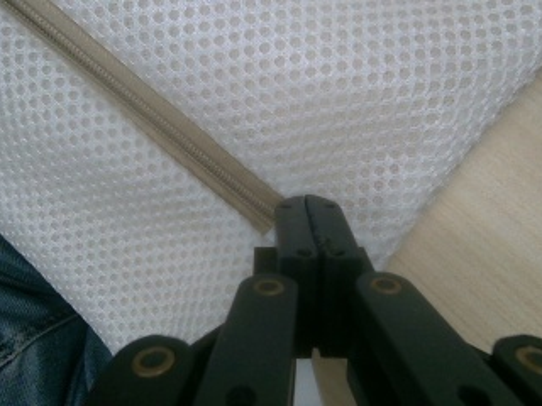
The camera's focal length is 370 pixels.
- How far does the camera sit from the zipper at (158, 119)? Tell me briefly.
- Roughly 116mm from the viewpoint.
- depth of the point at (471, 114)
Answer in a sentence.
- I'd say 102mm.
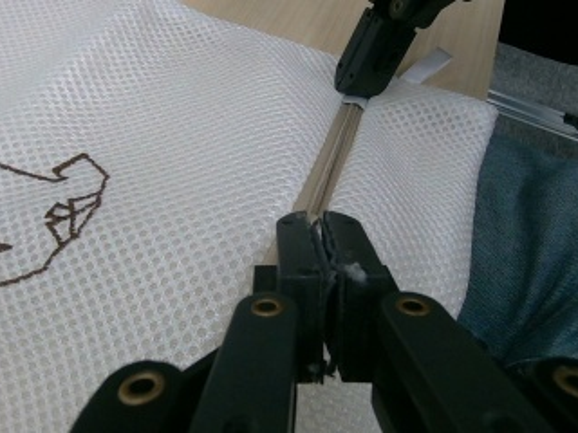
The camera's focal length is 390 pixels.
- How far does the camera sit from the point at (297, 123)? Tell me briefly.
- Roughly 196mm from the viewpoint.
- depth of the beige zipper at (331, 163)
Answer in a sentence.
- I'd say 185mm.
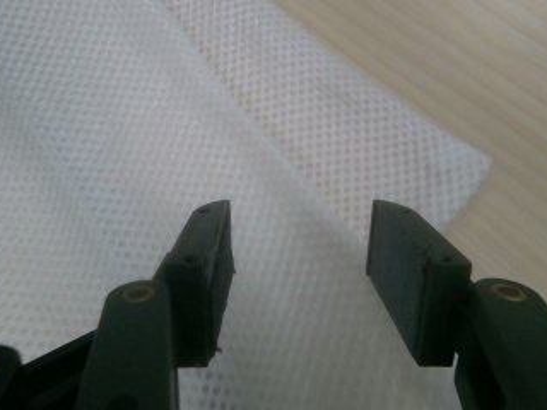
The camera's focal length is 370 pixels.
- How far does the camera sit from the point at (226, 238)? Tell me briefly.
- Roughly 95mm from the viewpoint.
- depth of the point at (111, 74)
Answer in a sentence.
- I'd say 168mm.
